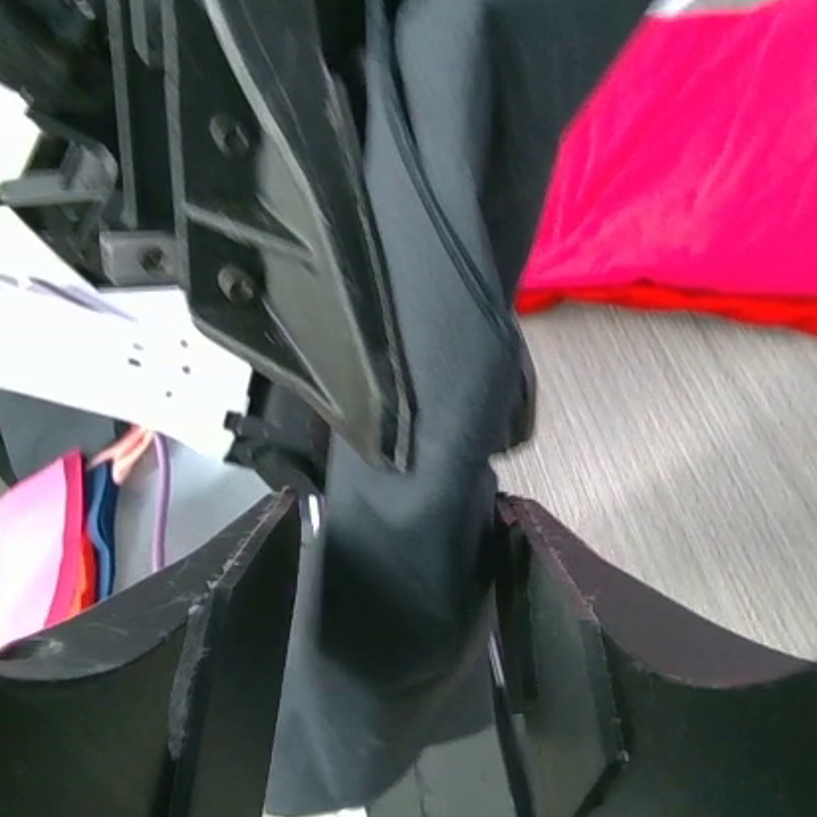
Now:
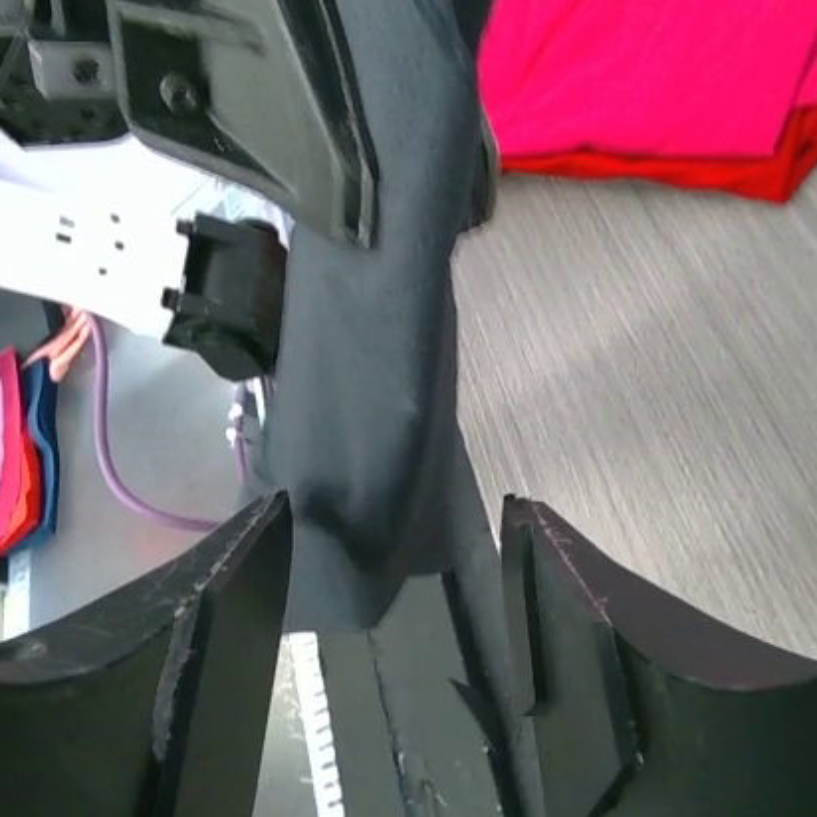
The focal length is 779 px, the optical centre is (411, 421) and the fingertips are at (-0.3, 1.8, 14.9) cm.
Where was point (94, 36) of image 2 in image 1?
[161, 226]
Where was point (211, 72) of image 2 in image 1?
[267, 271]
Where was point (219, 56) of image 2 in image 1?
[274, 263]
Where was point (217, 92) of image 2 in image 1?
[272, 288]
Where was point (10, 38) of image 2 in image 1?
[91, 201]
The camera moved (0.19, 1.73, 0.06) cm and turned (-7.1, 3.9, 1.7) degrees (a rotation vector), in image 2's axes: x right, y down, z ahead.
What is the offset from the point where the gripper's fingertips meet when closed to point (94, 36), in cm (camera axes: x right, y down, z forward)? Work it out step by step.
Match in image 1: (161, 226)
Lens distortion: small
Without the rotation = (161, 226) rotated by (7.1, -3.9, -1.7) degrees = (82, 122)
Shift in y = 122 − 36 = 86 px
Pixels from centre = 122 − 421 = -299 px
Depth = (focal length × move down − pixels from centre × move ahead) / shift = (779 × 1.73 − (-299) × 0.06) / 86 = (1347.67 − (-17.94)) / 86 = 1365.61 / 86 = 15.9 cm
Right of the camera ≈ -6.6 cm
Down from the camera ≈ -8.0 cm
Offset = (right, down, depth) − fingertips = (-6.6, -8.0, 15.9) − (-0.3, 1.8, 14.9) = (-6.3, -9.8, 1.0) cm
Between the fingers? no
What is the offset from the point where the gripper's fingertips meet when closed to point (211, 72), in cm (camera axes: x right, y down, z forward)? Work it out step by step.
Match in image 1: (267, 271)
Lens distortion: small
Without the rotation = (267, 271) rotated by (7.1, -3.9, -1.7) degrees = (200, 170)
Shift in y = 170 − 72 = 98 px
Pixels from centre = 170 − 421 = -251 px
Depth = (focal length × move down − pixels from centre × move ahead) / shift = (779 × 1.73 − (-251) × 0.06) / 98 = (1347.67 − (-15.06)) / 98 = 1362.73 / 98 = 13.9 cm
Right of the camera = (x − centre x) × depth / focal length = (211 − 411) × 13.9 / 779 = -3.6 cm
Down from the camera = (y − centre y) × depth / focal length = (72 − 421) × 13.9 / 779 = -6.2 cm
Offset = (right, down, depth) − fingertips = (-3.6, -6.2, 13.9) − (-0.3, 1.8, 14.9) = (-3.3, -8.0, -1.0) cm
Between the fingers? no
